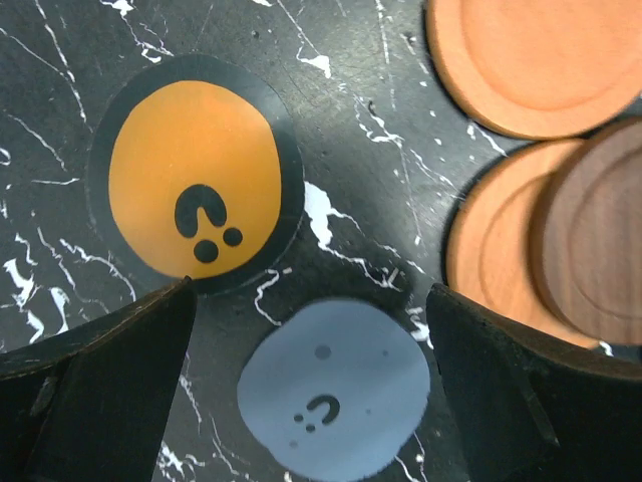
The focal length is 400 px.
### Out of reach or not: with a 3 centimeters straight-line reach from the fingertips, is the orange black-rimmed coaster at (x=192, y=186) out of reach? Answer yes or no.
yes

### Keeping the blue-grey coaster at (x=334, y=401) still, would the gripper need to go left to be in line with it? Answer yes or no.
no

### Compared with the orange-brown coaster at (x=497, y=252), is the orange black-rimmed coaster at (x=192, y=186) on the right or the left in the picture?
left

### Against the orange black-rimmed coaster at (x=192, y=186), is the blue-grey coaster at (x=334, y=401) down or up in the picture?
down

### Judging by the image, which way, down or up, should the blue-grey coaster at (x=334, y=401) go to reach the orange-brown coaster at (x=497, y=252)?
up

